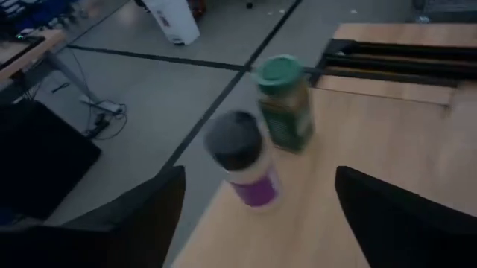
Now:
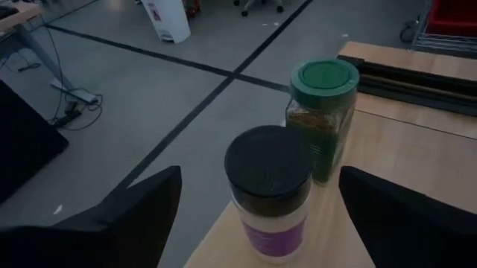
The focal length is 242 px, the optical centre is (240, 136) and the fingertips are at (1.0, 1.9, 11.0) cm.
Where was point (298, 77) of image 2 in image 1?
[261, 72]
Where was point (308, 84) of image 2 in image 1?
[266, 78]
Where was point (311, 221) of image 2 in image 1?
[288, 181]
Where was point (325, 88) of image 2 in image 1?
[277, 79]
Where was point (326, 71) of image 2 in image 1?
[278, 66]
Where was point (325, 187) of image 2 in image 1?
[300, 155]
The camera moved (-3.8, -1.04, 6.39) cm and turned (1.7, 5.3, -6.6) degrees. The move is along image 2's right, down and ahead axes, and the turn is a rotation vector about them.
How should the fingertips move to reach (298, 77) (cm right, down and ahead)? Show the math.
Same point in image 1: (261, 72)
Lens distortion: small
With the camera's turn undone = (261, 72) rotated by (-1.7, -5.3, 6.6) degrees = (245, 81)
Disparity in x = 245 - 298 = -53 px
Pixels from centre = 245 - 240 = 5 px
Depth = (focal length * move right - pixels from centre * move ahead) / disparity = (242 * (-3.8) - 5 * 6.39) / (-53) = (-919.6 - 31.95) / (-53) = -951.55 / (-53) = 18.0 cm
Right of the camera = (x - centre x) * depth / focal length = (298 - 240) * 18.0 / 242 = 4.3 cm
Down from the camera = (y - centre y) * depth / focal length = (77 - 136) * 18.0 / 242 = -4.4 cm
Offset = (right, down, depth) - fingertips = (4.3, -4.4, 18.0) - (1.0, 1.9, 11.0) = (3.3, -6.3, 7.0) cm
Between the fingers? no
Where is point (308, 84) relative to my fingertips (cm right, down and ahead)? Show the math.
Same point in image 1: (266, 78)
Lens distortion: small
With the camera's turn undone = (266, 78) rotated by (-1.7, -5.3, 6.6) degrees = (249, 88)
Disparity in x = 249 - 308 = -59 px
Pixels from centre = 249 - 240 = 9 px
Depth = (focal length * move right - pixels from centre * move ahead) / disparity = (242 * (-3.8) - 9 * 6.39) / (-59) = (-919.6 - 57.51) / (-59) = -977.11 / (-59) = 16.6 cm
Right of the camera = (x - centre x) * depth / focal length = (308 - 240) * 16.6 / 242 = 4.7 cm
Down from the camera = (y - centre y) * depth / focal length = (84 - 136) * 16.6 / 242 = -3.6 cm
Offset = (right, down, depth) - fingertips = (4.7, -3.6, 16.6) - (1.0, 1.9, 11.0) = (3.7, -5.5, 5.6) cm
Between the fingers? no
